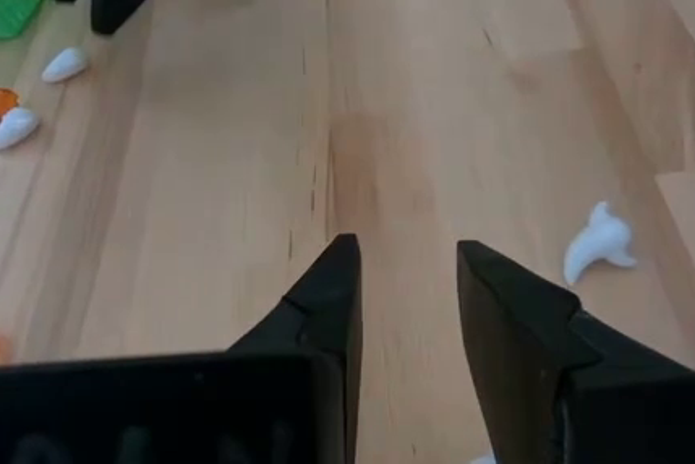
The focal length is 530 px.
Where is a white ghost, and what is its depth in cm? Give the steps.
Pixel: (600, 244)
Endpoints: (568, 248), (630, 230)
Apparent size = sqrt((630 - 568)^2 + (248 - 230)^2) = 65 px
Actual size: about 2.4 cm
Depth = focal length * actual size / apparent size = 530 * 2.4 / 65 = 19.6 cm
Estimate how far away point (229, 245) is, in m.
0.236
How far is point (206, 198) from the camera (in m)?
0.252
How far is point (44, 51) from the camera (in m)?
0.334
